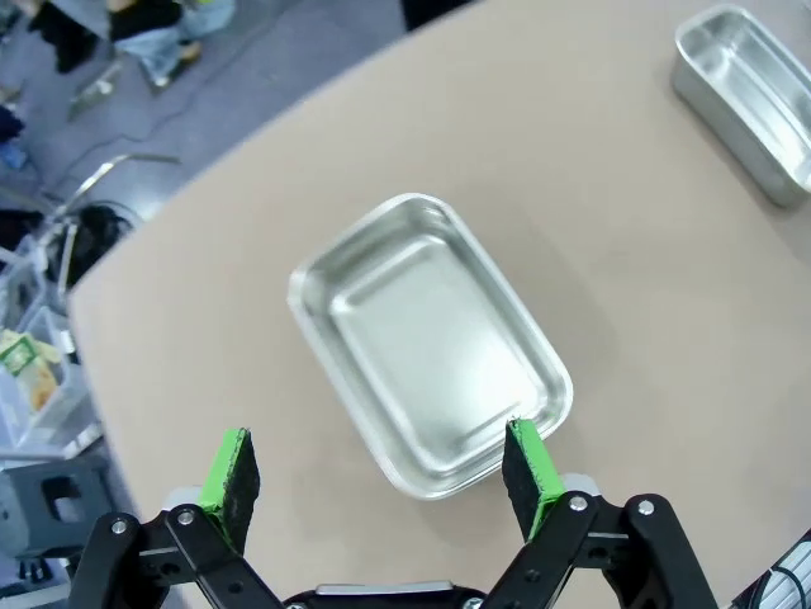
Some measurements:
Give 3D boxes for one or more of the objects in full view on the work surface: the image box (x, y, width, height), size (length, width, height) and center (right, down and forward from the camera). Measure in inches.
1. silver metal tray: [289, 194, 284, 305], [7.7, 5.4, 1.8], [0.7, 1.1, 12.8] in

